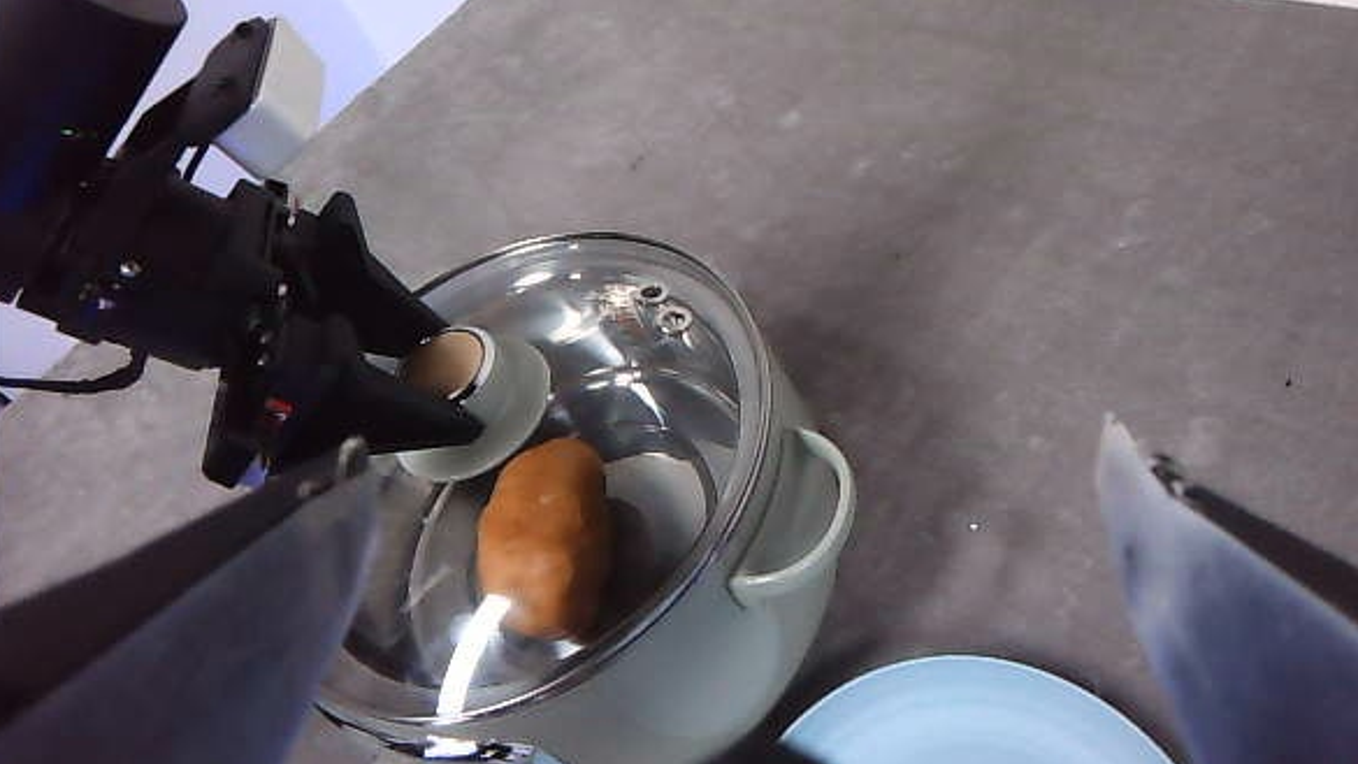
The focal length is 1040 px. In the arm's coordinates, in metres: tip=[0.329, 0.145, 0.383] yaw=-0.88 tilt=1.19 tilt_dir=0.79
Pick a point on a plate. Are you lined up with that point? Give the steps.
Plate: pixel (948, 737)
Where the gripper would land if lowered vertically: below the image
Gap right in the image ≈ 0.006 m
Gap up in the image ≈ 0.106 m
Image right, in the arm's axes = (cos(yaw), sin(yaw)) = (cos(-0.88), sin(-0.88)) = (0.637, -0.771)
Image up, in the arm's axes = (-sin(yaw), cos(yaw)) = (0.771, 0.637)
Move = gap right × image right + gap up × image up = 0.006 × (0.637, -0.771) + 0.106 × (0.771, 0.637) = (0.086, 0.063) m
Target = tip + move = (0.329, 0.145) + (0.086, 0.063) = (0.415, 0.208) m
Distance to move = √(0.086² + 0.063²) = 0.107 m
Lined up (within 0.02 m)? 0.107 ≥ 0.02, so no
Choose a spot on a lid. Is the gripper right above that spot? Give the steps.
Lid: pixel (660, 370)
Where the gripper would land if lowered vertically: below the image
Gap right in the image ≈ -0.108 m
Gap up in the image ≈ 0.266 m
Image right, in the arm's axes = (cos(yaw), sin(yaw)) = (cos(-0.88), sin(-0.88)) = (0.637, -0.771)
Image up, in the arm's axes = (-sin(yaw), cos(yaw)) = (0.771, 0.637)
Move = gap right × image right + gap up × image up = -0.108 × (0.637, -0.771) + 0.266 × (0.771, 0.637) = (0.136, 0.253) m
Target = tip + move = (0.329, 0.145) + (0.136, 0.253) = (0.465, 0.398) m
Distance to move = √(0.136² + 0.253²) = 0.287 m
Lined up (within 0.02 m)? 0.287 ≥ 0.02, so no
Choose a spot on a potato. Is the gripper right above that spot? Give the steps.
Potato: pixel (546, 516)
Where the gripper would land if lowered vertically: below the image
Gap right in the image ≈ -0.151 m
Gap up in the image ≈ 0.180 m
Image right, in the arm's axes = (cos(yaw), sin(yaw)) = (cos(-0.88), sin(-0.88)) = (0.637, -0.771)
Image up, in the arm's axes = (-sin(yaw), cos(yaw)) = (0.771, 0.637)
Move = gap right × image right + gap up × image up = -0.151 × (0.637, -0.771) + 0.180 × (0.771, 0.637) = (0.043, 0.231) m
Target = tip + move = (0.329, 0.145) + (0.043, 0.231) = (0.372, 0.376) m
Distance to move = √(0.043² + 0.231²) = 0.235 m
Lined up (within 0.02 m)? 0.235 ≥ 0.02, so no
